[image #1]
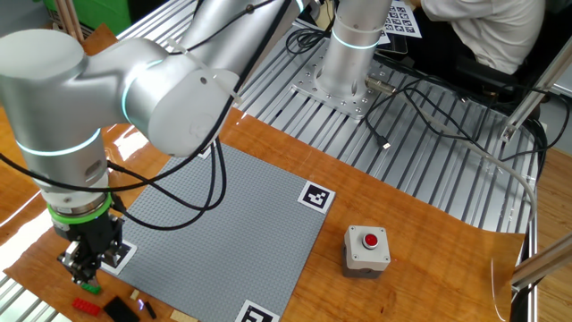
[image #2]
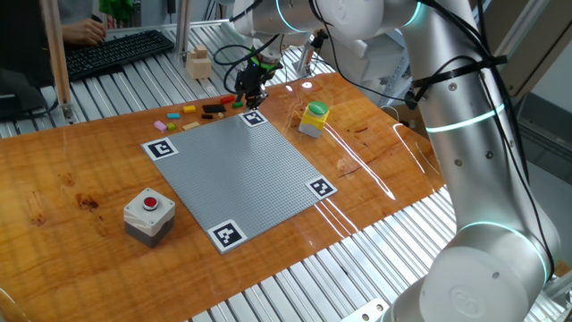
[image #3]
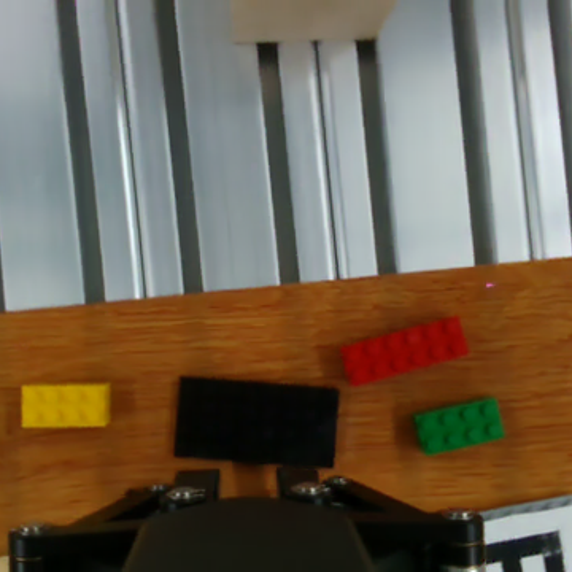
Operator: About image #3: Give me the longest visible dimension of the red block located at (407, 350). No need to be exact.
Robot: 2 inches
